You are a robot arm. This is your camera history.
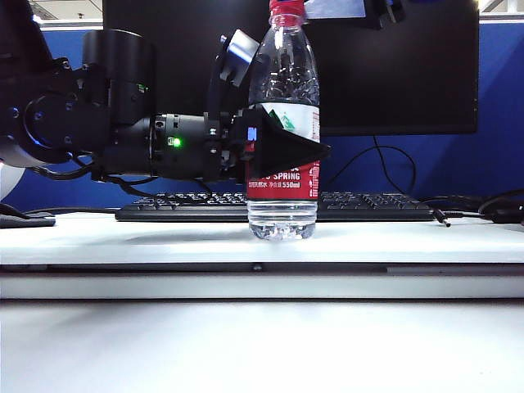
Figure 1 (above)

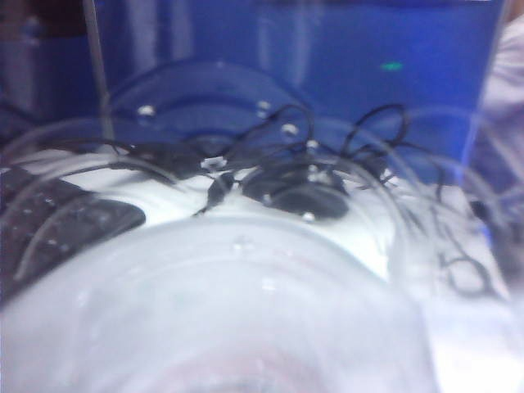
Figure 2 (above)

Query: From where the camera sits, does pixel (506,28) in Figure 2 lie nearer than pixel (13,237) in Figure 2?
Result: No.
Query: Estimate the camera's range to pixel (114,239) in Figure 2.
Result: 26.9cm.
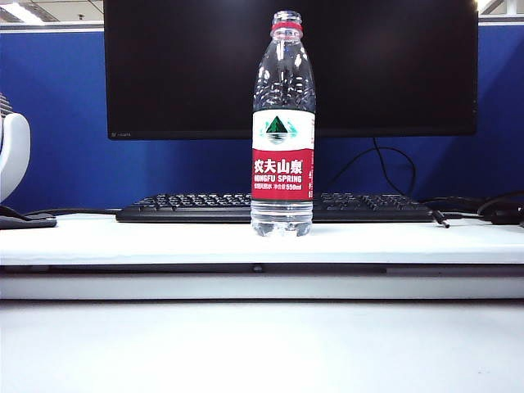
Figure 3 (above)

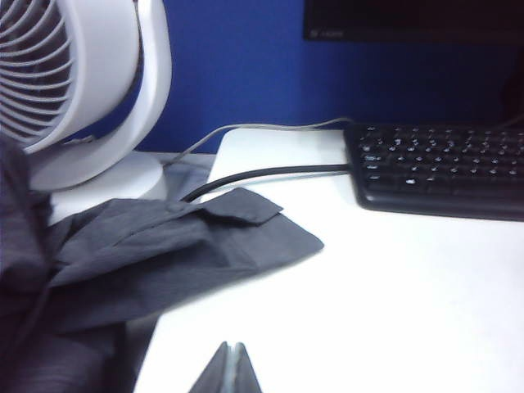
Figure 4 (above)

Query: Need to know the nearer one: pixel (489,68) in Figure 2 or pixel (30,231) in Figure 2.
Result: Pixel (30,231) in Figure 2.
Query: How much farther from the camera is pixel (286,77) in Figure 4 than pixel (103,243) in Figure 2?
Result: 23.3cm.
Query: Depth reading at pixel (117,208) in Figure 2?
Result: 29.3cm.
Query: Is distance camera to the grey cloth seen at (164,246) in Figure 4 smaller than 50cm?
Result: Yes.
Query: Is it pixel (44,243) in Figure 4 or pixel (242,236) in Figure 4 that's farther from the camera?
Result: Pixel (242,236) in Figure 4.
